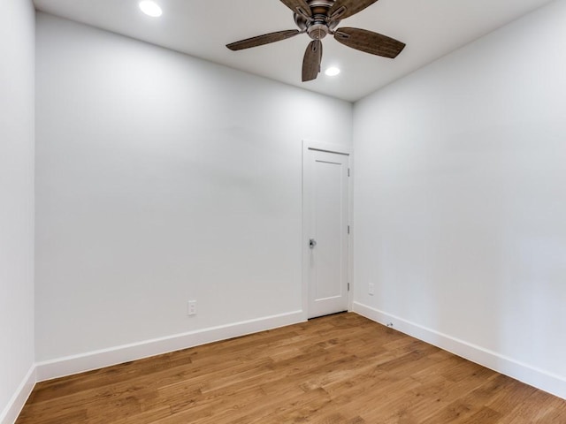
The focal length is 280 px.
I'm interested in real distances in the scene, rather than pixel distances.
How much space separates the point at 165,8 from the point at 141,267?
2.13m

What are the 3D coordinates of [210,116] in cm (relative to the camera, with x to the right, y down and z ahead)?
(-74, -99, 284)

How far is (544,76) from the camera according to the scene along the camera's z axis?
2.08m

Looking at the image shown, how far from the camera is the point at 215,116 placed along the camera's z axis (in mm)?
2861

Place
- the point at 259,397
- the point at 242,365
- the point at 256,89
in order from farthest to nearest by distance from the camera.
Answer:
the point at 256,89
the point at 242,365
the point at 259,397

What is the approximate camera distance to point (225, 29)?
2.35 metres

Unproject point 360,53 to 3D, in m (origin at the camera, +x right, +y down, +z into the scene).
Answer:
(0.74, -1.52, 2.63)

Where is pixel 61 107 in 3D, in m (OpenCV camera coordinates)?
(-1.77, -0.84, 2.21)

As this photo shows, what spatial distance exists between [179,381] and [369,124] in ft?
11.3

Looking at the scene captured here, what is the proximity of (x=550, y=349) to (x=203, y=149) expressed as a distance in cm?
331

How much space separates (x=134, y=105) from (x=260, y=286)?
7.14 ft

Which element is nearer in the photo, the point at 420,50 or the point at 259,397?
the point at 259,397

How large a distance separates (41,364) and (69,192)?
134 centimetres

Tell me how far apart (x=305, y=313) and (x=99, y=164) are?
266cm

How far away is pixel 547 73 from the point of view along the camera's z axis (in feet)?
6.77

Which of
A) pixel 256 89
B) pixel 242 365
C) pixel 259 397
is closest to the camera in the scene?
pixel 259 397

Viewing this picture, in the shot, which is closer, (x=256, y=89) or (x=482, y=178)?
(x=482, y=178)

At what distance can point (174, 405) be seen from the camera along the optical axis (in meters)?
1.86

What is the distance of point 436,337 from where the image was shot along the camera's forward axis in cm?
275

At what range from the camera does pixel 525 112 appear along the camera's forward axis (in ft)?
7.13

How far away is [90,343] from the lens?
229cm

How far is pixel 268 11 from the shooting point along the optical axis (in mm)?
2127

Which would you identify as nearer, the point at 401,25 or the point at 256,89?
the point at 401,25
